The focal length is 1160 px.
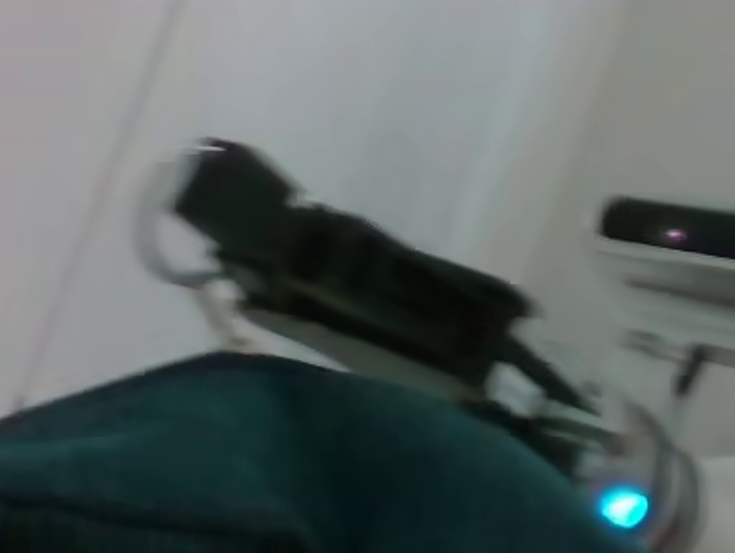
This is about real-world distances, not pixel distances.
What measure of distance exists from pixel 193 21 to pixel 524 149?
72.1 centimetres

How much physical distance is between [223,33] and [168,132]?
72mm

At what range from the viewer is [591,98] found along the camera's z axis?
1538 millimetres

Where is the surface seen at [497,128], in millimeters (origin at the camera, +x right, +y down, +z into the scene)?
(139, -157, 1239)

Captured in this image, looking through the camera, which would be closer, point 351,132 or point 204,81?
point 204,81

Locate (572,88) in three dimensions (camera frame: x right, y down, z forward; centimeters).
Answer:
(25.4, -23.3, 144.6)

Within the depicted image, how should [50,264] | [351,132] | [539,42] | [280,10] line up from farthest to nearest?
[539,42] > [351,132] > [280,10] > [50,264]

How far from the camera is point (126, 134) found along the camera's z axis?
0.660 metres

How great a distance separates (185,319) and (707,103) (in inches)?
39.28

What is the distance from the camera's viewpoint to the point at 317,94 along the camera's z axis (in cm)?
85.1

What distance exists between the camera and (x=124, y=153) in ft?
2.180

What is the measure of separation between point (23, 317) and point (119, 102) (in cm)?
12.6

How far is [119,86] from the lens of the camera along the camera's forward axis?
2.099 feet

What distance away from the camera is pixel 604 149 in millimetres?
1595

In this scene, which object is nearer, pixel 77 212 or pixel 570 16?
pixel 77 212

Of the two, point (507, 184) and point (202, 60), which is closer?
point (202, 60)

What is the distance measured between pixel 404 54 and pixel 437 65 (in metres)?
0.073

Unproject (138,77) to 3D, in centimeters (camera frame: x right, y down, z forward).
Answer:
(-12.4, -10.8, 65.3)

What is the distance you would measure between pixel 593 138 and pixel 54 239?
43.13 inches

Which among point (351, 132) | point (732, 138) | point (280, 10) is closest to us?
point (280, 10)

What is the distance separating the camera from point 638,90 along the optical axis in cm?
159.9

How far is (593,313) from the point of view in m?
1.487

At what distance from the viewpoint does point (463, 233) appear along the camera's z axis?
1.250 metres
